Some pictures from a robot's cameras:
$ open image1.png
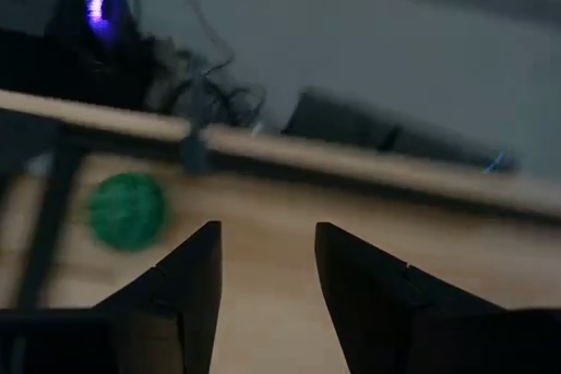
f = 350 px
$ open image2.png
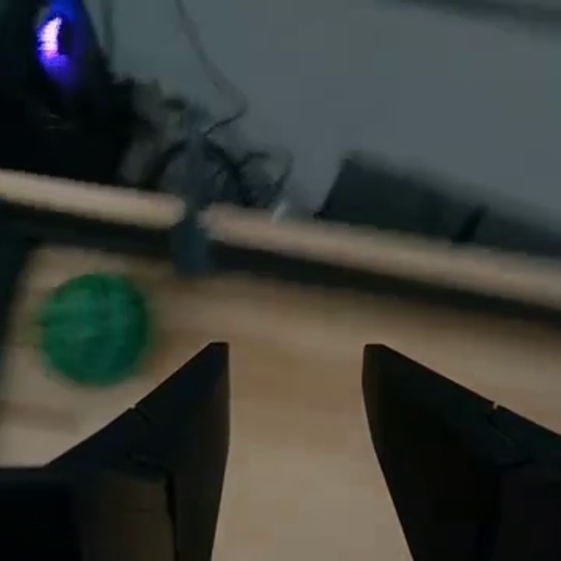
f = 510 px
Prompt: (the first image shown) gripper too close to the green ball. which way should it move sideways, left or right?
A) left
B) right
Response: B) right

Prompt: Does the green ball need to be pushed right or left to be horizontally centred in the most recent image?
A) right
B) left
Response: A) right

